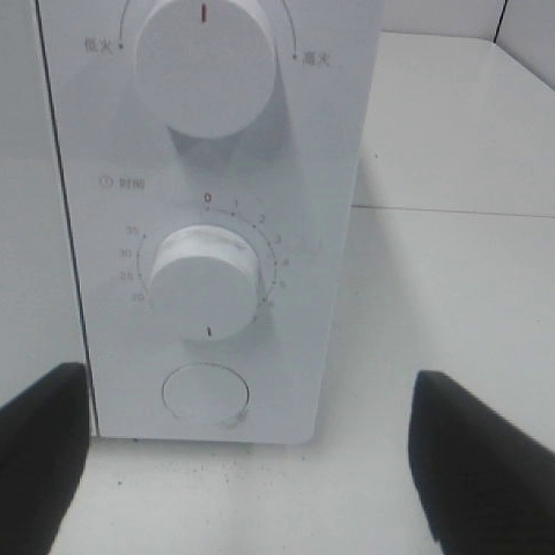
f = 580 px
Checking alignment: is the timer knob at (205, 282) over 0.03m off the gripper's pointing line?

no

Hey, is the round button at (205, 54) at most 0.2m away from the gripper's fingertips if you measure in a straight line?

yes

